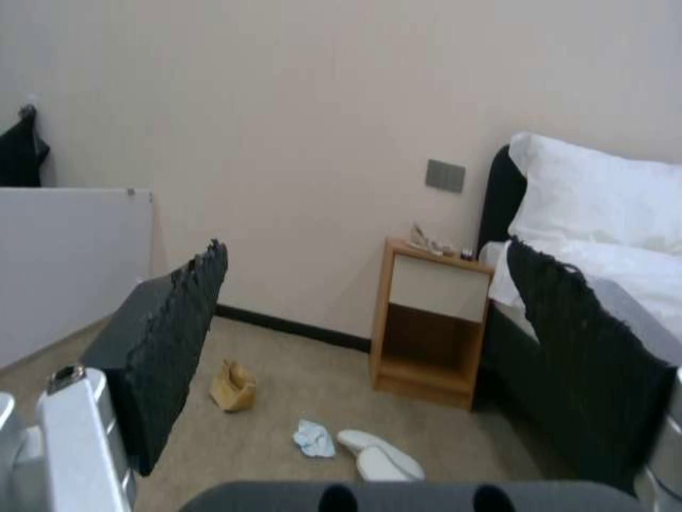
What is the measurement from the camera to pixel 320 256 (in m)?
1.618

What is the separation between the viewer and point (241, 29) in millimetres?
1507

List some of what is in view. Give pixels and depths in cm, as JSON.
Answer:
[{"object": "nightstand", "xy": [429, 323], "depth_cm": 153.3}]

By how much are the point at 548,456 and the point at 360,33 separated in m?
1.438

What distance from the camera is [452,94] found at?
4.989 ft

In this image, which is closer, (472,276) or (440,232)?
(472,276)

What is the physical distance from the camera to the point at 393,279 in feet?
4.298

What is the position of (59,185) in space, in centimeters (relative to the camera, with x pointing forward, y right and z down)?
(162.0, -134.0, -24.7)

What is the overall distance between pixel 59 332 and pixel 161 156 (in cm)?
70.2

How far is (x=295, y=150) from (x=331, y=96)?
24.0cm

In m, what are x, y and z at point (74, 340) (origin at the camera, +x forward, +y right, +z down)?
(1.204, -0.942, 0.224)

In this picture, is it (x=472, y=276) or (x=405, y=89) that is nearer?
(x=472, y=276)

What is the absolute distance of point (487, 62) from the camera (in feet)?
4.898

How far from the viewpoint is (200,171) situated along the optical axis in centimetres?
158.6

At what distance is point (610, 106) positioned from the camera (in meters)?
1.491

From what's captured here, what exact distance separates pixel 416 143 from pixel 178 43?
1.113 m

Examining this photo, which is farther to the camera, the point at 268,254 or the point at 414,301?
the point at 268,254

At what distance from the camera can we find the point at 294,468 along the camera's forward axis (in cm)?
91.4
